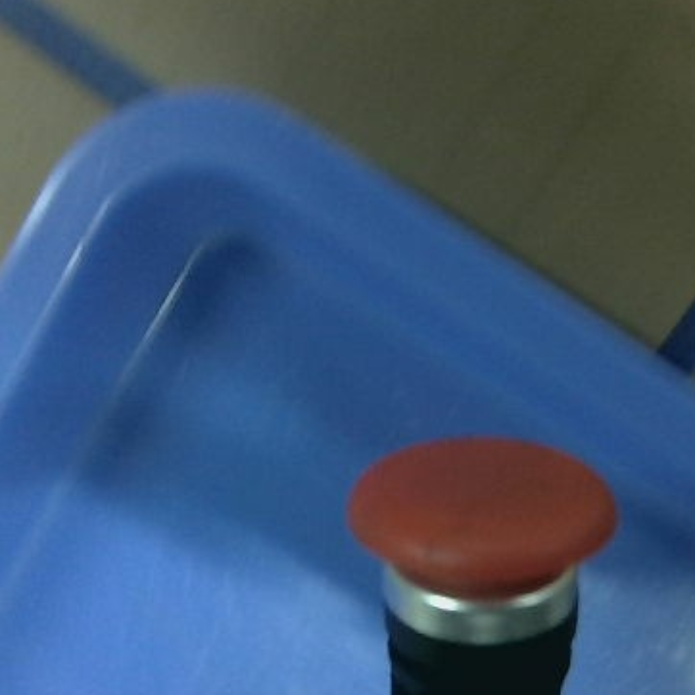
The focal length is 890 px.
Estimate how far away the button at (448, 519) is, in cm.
12.3
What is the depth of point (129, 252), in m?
0.189
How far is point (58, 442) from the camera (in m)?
0.208
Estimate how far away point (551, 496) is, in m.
0.124
